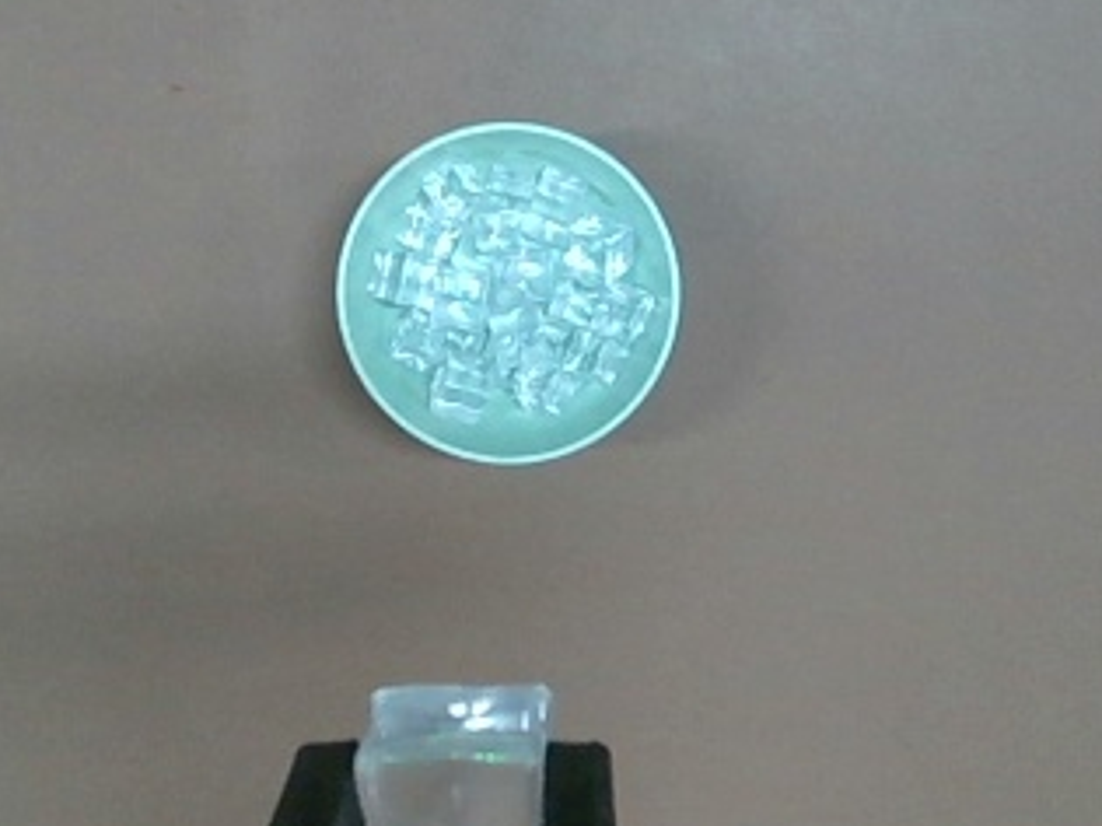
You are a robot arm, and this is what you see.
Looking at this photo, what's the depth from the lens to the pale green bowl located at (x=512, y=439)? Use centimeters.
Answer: 56 cm
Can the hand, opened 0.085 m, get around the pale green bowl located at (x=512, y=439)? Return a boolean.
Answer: false
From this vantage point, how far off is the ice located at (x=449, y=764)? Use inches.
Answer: 6 in
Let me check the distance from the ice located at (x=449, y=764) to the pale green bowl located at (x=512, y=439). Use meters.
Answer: 0.41 m
